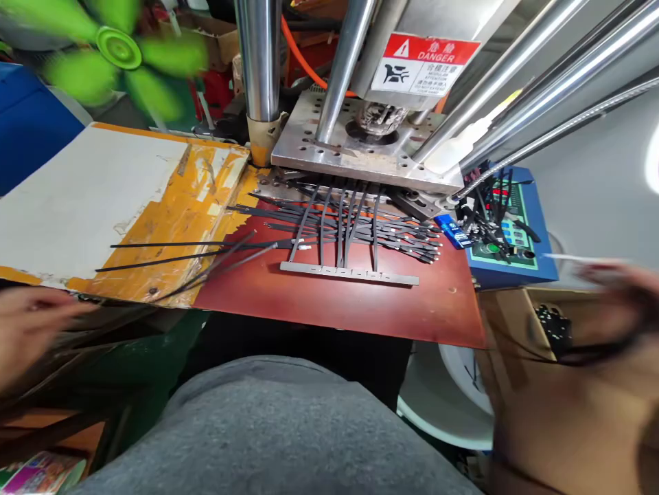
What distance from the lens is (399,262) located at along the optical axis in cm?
37.9

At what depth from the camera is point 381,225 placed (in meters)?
0.40

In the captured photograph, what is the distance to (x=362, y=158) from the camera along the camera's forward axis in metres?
0.32

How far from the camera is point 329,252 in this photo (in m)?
0.35

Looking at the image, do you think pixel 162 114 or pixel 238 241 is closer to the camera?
pixel 238 241

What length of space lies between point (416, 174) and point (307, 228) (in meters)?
0.19

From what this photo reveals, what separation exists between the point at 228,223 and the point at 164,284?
15.2 centimetres

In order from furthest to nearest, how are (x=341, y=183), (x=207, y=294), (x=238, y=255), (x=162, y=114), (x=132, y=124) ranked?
(x=132, y=124)
(x=162, y=114)
(x=341, y=183)
(x=238, y=255)
(x=207, y=294)

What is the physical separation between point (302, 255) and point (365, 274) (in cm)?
10.3

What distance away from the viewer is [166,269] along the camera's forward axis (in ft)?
0.90

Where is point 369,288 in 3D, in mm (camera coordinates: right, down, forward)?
(60, 85, 348)

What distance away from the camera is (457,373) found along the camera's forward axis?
68.8 cm

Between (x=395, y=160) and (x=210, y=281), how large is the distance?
359 millimetres

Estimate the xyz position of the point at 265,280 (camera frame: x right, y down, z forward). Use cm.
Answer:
(-9.6, 6.6, 31.1)

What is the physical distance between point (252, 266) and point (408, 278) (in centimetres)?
23.8

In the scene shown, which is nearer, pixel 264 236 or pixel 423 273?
pixel 264 236

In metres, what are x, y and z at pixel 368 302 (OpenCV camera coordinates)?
(0.055, 0.108, 0.329)

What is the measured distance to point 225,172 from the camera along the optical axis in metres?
0.37

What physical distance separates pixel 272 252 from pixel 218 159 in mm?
271

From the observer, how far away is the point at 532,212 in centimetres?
61.1

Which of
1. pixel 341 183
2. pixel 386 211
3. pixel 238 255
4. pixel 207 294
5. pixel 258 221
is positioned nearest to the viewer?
pixel 207 294

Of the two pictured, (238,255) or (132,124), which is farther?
(132,124)

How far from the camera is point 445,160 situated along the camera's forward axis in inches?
12.59
